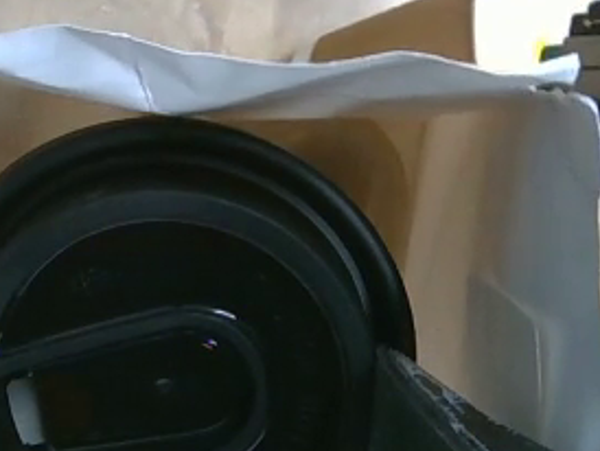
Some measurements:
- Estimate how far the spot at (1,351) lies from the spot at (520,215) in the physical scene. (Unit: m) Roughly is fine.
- roughly 0.08 meters
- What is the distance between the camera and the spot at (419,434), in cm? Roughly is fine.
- roughly 11 centimeters
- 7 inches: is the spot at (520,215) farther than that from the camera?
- no
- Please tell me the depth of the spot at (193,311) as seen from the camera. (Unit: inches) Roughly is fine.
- roughly 5 inches
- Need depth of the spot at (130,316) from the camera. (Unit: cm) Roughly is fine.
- roughly 13 centimeters
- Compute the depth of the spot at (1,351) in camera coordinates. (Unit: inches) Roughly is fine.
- roughly 5 inches
